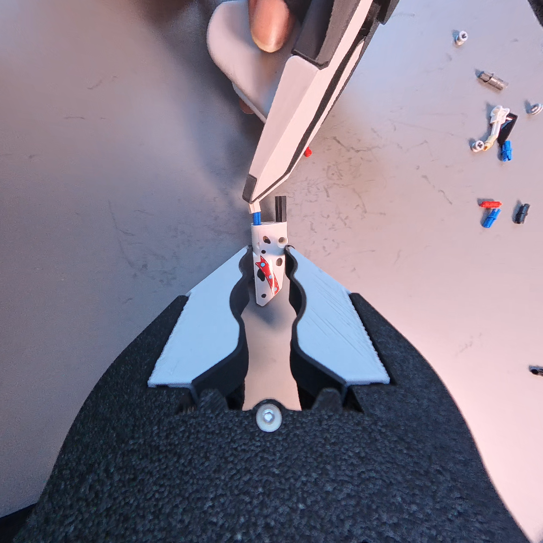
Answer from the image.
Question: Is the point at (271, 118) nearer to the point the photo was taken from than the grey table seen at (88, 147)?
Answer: yes

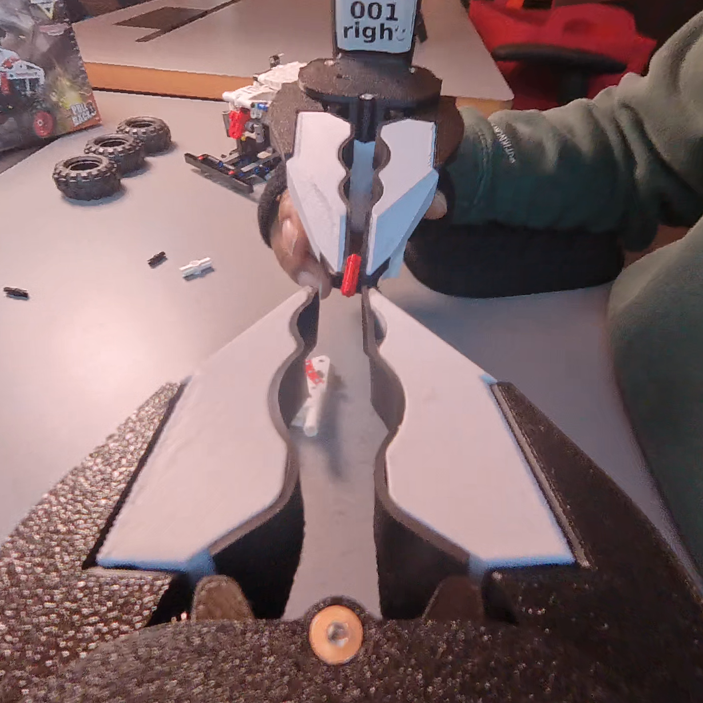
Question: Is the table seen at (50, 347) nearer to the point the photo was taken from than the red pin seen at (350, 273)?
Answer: no

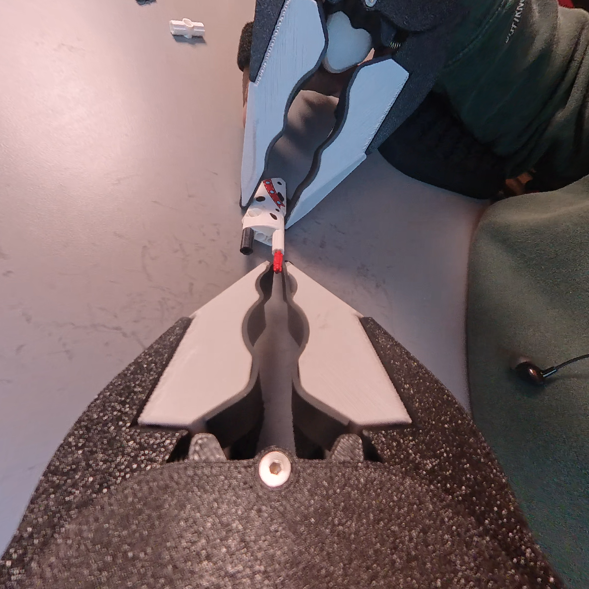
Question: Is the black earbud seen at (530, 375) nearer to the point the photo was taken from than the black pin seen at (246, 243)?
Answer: no

